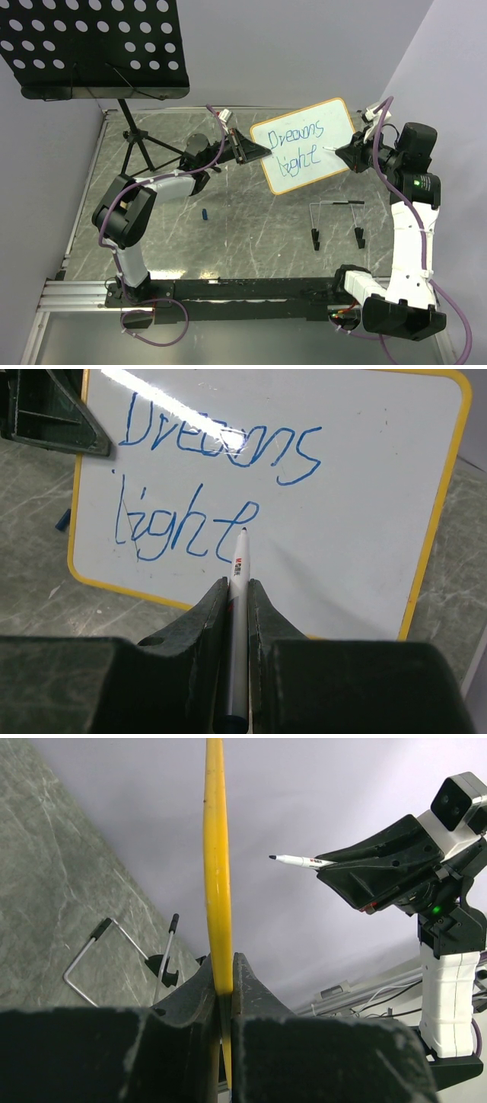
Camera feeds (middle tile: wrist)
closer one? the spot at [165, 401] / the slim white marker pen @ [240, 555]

The slim white marker pen @ [240, 555]

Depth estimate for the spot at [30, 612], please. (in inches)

About 18.8 in

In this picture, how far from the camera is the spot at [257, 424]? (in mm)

About 226 mm

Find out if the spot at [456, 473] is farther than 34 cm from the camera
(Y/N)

Y

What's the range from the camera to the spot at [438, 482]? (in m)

About 0.206 m

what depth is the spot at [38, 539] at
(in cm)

About 51.9 cm

